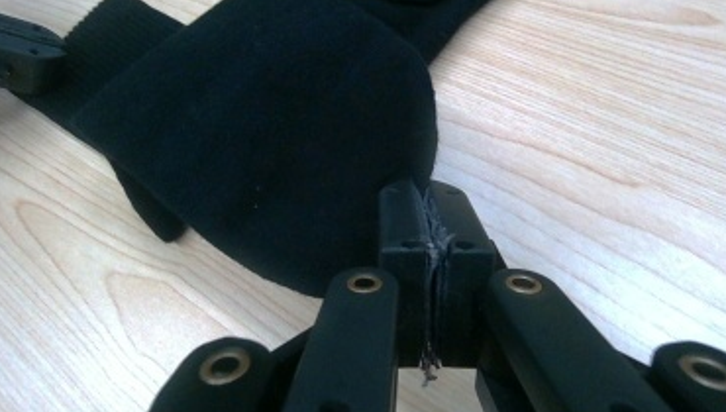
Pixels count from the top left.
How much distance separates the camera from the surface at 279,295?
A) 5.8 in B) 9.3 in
A
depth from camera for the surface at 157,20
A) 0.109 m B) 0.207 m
B
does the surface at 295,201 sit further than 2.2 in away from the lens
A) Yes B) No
A
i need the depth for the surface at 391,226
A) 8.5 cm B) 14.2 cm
A
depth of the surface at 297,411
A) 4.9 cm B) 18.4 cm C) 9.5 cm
A
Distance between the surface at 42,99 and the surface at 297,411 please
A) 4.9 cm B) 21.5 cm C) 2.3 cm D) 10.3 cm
B
